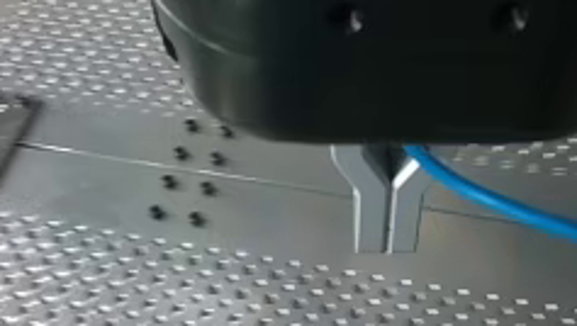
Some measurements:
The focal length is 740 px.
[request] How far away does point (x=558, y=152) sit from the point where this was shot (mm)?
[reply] about 584 millimeters
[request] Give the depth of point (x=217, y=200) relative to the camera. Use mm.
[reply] about 563 millimeters
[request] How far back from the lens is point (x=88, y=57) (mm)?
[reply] about 671 millimeters
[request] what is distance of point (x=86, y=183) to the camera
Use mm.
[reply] about 577 millimeters
